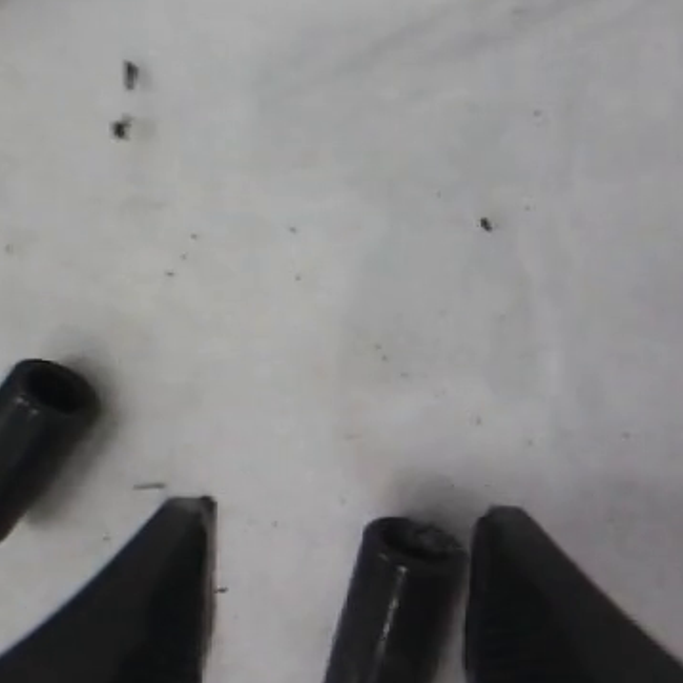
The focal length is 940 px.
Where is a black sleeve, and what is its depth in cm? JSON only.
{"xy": [390, 636], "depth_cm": 15.3}
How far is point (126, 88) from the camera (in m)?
0.172
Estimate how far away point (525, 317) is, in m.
0.152
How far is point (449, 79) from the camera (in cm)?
15.2
